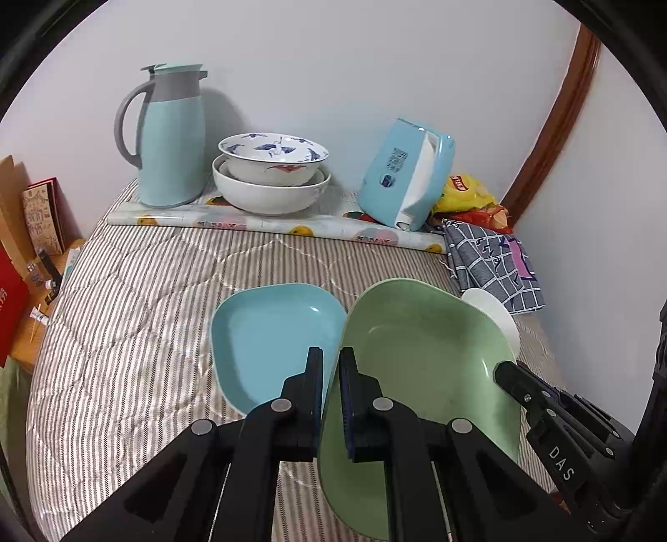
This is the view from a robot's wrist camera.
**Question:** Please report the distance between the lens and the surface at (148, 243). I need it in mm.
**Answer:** Roughly 301 mm.

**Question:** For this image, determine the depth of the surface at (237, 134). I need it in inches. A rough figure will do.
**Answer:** Roughly 15 in.

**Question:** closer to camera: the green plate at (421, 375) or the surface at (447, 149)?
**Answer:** The green plate at (421, 375).

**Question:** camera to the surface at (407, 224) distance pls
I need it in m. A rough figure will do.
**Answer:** Roughly 0.44 m.

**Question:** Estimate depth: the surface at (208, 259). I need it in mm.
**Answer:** Roughly 314 mm.

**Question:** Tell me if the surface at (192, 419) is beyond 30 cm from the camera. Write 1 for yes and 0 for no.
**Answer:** 0

